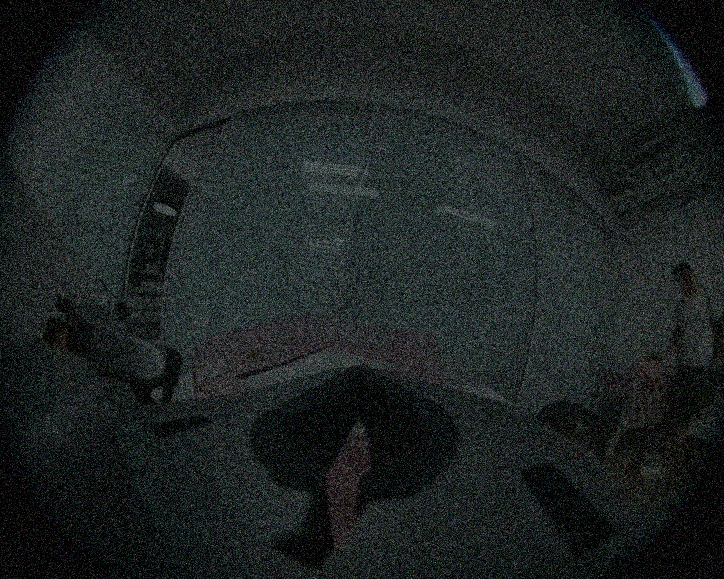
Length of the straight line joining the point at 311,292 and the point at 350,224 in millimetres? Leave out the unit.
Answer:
357
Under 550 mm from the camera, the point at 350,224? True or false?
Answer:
false
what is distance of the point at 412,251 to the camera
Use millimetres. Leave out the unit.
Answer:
762
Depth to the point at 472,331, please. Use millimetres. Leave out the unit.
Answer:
731
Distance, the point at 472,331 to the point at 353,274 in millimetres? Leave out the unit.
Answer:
635
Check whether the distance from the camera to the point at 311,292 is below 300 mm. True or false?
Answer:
false
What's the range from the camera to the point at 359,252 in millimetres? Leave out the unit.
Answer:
759
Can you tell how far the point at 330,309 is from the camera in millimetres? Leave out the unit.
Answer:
727
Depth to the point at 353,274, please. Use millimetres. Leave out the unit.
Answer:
750
